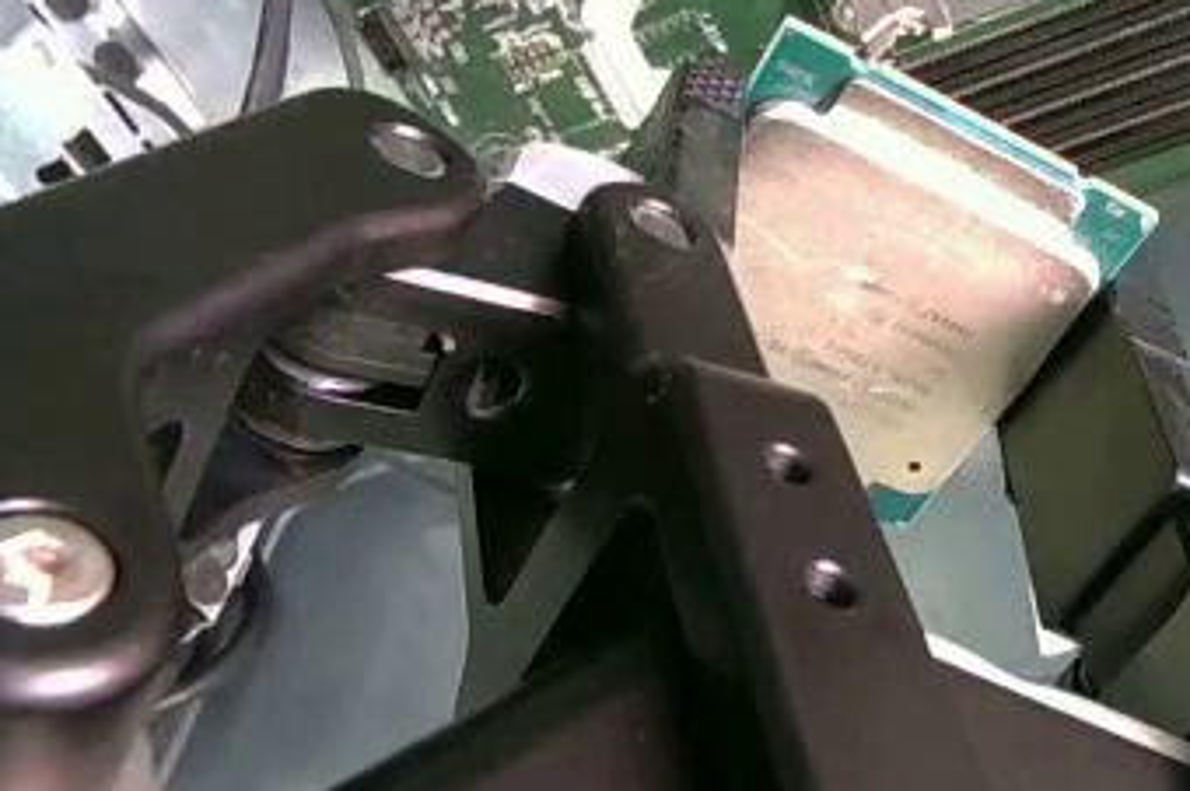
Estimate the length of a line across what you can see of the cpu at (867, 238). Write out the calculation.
Actual size: about 4.2 cm
Edge pixels: (740, 133), (1031, 374)
Apparent size = sqrt((1031 - 740)^2 + (374 - 133)^2) = 378 px
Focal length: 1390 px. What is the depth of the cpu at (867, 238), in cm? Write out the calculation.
Depth = focal length * actual size / apparent size = 1390 * 4.2 / 378 = 15.4 cm
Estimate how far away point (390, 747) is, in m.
0.262
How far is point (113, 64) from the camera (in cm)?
30.2
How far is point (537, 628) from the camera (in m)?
0.102
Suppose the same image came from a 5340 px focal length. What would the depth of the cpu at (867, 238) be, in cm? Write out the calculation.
Depth = focal length * actual size / apparent size = 5340 * 4.2 / 378 = 59.3 cm
